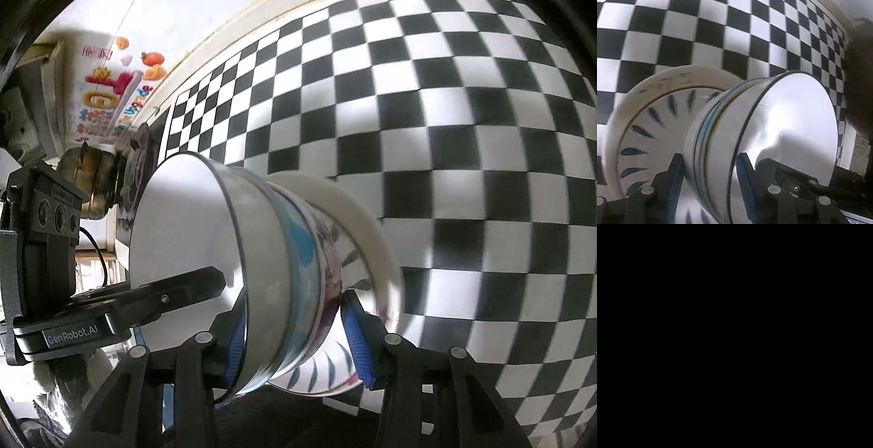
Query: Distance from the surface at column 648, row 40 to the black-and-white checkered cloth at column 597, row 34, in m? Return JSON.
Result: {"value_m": 0.069}
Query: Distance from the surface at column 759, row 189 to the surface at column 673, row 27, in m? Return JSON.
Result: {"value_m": 0.209}
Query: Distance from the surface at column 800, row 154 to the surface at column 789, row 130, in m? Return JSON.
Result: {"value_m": 0.027}
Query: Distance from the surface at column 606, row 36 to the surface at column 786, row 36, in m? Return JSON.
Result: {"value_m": 0.304}
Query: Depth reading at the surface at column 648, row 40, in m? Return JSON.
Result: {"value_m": 0.178}
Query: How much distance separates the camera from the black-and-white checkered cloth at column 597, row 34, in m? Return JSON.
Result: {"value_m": 0.141}
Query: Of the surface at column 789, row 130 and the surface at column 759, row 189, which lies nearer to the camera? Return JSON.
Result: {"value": "surface at column 759, row 189"}
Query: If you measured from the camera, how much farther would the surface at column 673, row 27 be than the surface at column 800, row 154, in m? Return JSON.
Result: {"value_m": 0.036}
